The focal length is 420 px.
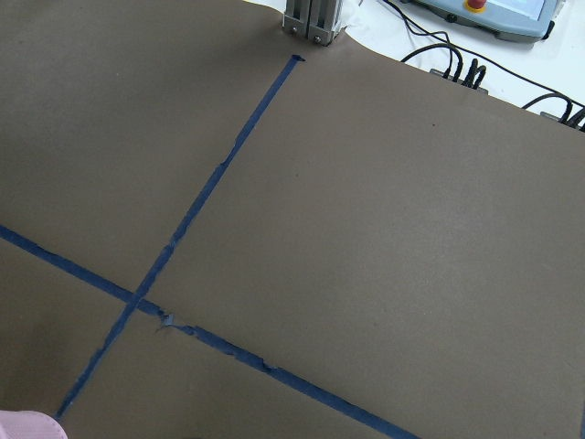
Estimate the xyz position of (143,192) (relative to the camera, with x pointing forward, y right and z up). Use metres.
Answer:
(0.424, -0.151, 0.026)

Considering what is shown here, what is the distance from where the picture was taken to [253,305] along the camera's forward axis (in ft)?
1.249

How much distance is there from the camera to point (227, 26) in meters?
0.539

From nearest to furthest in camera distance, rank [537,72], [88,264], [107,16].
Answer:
[88,264]
[107,16]
[537,72]

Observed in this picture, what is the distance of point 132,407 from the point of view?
0.337 metres

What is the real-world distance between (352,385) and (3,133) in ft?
1.418

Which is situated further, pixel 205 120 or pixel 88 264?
pixel 205 120

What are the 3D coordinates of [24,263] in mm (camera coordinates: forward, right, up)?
(382, -244, -42)

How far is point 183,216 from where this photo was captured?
1.363ft

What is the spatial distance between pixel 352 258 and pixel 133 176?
0.236m

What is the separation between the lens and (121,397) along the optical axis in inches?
13.36

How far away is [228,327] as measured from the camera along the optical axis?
370mm

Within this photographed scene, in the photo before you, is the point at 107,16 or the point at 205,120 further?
the point at 107,16

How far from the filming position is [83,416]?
331mm

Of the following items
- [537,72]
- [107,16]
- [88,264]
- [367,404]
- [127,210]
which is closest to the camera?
[367,404]

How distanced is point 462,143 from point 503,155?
4.7cm

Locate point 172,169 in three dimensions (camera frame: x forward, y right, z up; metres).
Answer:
(0.439, -0.126, 0.050)

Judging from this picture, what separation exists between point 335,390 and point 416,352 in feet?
0.263

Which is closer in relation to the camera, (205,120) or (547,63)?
(205,120)

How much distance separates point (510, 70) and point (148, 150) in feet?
1.909

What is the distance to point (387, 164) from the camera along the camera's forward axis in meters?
0.462

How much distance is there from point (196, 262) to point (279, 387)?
13.5 cm

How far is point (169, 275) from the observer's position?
388mm
